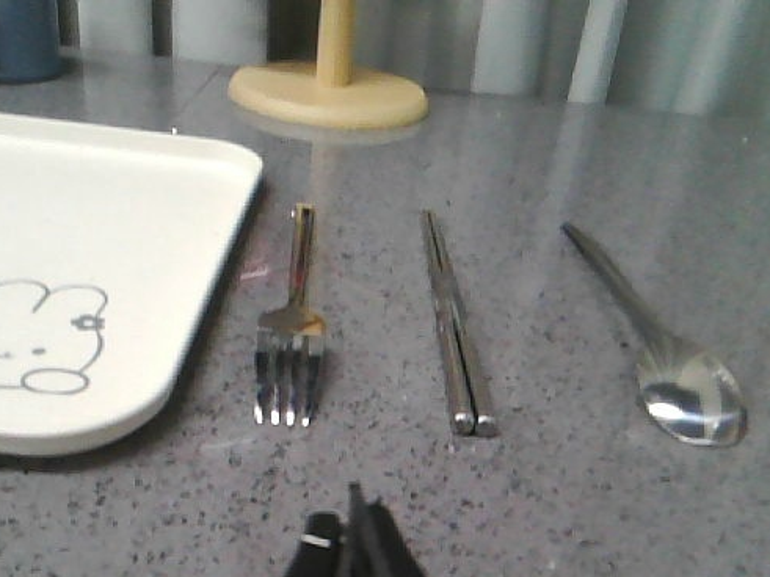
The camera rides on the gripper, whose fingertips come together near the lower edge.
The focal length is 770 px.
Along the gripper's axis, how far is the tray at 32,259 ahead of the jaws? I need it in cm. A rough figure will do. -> Approximately 21 centimeters.
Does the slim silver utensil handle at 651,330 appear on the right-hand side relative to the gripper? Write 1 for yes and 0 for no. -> 1
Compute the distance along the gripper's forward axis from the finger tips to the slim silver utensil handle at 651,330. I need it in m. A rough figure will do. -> Roughly 0.19 meters.
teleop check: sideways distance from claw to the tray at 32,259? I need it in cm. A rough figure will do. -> Maybe 13 centimeters to the left.
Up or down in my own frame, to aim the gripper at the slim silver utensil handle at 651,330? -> Move down.
